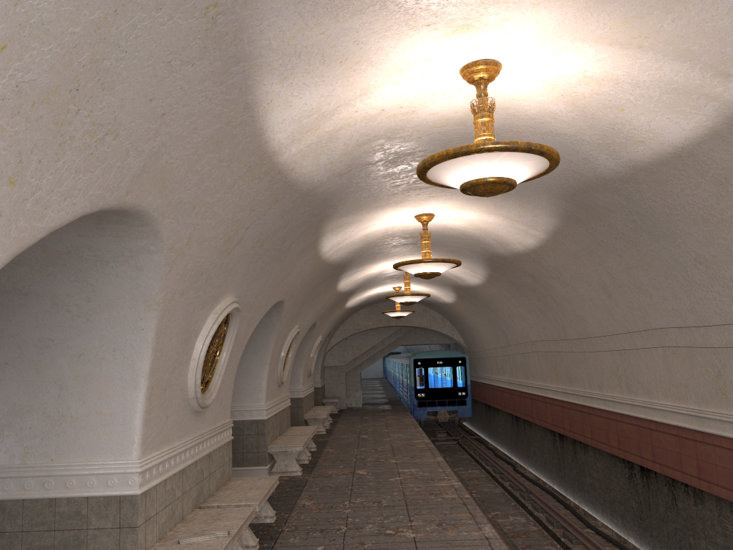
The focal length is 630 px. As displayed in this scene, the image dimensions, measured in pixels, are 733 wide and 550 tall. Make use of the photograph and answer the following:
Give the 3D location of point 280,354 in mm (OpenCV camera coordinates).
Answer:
(-1619, 1498, 12018)

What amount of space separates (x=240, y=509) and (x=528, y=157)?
441 cm

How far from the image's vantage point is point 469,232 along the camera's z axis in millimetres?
10358

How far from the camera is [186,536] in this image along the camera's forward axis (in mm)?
5380

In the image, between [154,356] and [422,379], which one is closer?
[154,356]

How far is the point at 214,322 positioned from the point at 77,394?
154cm

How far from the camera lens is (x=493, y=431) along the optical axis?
2037cm

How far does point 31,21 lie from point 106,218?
1860 millimetres

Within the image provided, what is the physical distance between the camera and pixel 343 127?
200 inches

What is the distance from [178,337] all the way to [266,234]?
1.43m

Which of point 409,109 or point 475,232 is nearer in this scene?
point 409,109

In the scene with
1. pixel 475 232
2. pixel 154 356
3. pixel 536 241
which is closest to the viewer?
pixel 154 356

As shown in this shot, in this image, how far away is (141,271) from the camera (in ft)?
14.8

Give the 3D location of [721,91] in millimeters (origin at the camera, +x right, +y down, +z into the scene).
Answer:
(2355, -1219, 4215)

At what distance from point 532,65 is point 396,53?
1092 millimetres

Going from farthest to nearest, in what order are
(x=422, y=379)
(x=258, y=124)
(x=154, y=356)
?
(x=422, y=379), (x=154, y=356), (x=258, y=124)

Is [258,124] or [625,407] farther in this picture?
[625,407]

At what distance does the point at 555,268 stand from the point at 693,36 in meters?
6.23

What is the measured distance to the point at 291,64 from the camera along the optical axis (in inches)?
146

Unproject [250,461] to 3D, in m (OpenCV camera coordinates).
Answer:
(-1.96, 3.16, 10.76)

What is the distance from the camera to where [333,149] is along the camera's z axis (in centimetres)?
546

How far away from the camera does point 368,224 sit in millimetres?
9190

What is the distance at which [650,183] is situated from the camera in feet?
19.2
